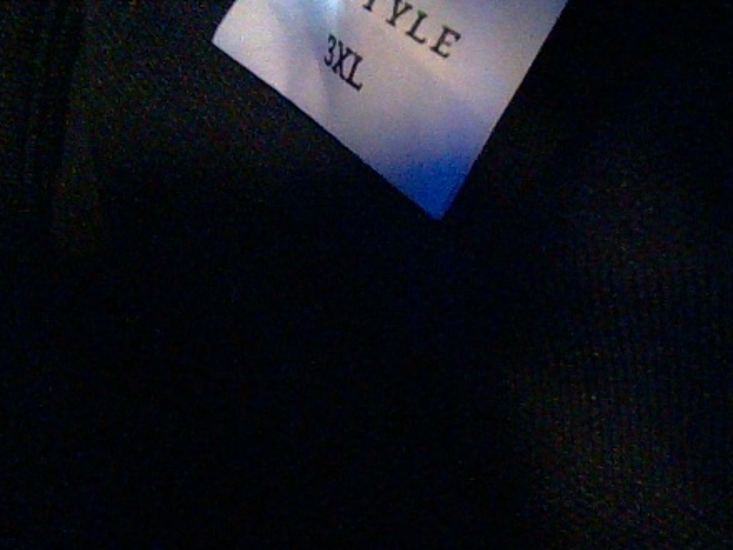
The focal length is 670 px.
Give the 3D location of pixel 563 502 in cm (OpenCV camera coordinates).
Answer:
(2.4, 2.7, 7.6)

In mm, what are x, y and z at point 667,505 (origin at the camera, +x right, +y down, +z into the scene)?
(35, 26, 71)

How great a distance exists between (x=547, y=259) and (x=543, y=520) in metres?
0.032

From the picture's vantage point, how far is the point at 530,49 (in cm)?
7.5

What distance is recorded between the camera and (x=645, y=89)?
0.071 metres

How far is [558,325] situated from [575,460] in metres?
0.016

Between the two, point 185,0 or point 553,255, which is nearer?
point 553,255

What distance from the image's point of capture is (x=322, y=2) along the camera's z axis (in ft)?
0.291

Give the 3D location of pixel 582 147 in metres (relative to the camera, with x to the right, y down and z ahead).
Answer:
(0.025, -0.014, 0.074)

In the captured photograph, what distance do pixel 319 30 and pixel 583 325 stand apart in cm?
5.1

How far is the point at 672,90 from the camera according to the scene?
70mm

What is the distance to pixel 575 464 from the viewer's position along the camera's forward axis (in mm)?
75

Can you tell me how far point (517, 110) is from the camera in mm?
77

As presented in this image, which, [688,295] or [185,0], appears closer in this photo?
[688,295]

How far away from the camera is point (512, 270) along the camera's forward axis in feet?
0.260

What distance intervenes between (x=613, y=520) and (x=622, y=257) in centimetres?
3.1

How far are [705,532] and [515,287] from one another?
0.036 m

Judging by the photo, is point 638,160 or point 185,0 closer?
point 638,160

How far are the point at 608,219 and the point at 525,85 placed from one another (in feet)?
0.059

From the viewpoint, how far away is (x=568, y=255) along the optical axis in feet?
0.249

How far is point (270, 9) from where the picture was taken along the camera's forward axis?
94 millimetres
